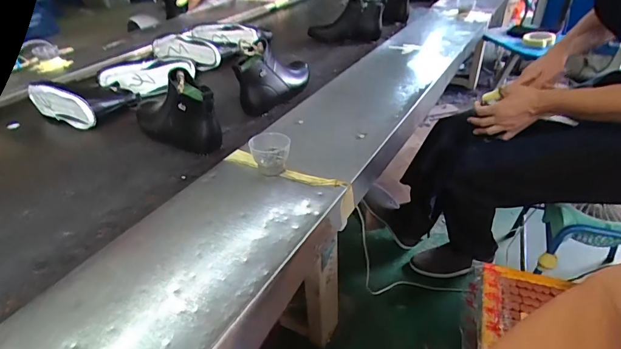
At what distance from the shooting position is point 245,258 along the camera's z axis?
0.482m

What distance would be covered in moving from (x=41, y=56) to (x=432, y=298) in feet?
4.415

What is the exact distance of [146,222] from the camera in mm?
546

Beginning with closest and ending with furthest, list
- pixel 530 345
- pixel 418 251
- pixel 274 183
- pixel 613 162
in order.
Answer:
pixel 530 345 → pixel 274 183 → pixel 613 162 → pixel 418 251

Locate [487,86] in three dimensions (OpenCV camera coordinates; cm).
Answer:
(91.0, -45.1, 200.5)

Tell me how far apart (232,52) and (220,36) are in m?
0.181

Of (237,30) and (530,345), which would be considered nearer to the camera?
(530,345)

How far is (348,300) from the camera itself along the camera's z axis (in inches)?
45.86

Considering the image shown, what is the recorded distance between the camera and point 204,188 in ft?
1.936

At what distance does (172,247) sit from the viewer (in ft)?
1.651

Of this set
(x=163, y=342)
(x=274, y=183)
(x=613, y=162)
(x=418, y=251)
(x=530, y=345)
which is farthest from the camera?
(x=418, y=251)

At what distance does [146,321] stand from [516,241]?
1123 millimetres

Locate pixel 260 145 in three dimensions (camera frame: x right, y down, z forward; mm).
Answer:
(-79, -47, 621)

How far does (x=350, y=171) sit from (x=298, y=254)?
19.93 inches

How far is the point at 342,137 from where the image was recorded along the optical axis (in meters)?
0.878

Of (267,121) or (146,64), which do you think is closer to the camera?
(267,121)

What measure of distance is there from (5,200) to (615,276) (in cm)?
87.0

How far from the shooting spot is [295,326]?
1098 millimetres

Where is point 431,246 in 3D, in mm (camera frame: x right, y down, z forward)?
(406, 242, 1312)

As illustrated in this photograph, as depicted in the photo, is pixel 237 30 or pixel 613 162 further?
pixel 237 30

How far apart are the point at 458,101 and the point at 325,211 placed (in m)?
1.536

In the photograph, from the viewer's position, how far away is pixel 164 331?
404 millimetres

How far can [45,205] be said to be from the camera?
2.133ft
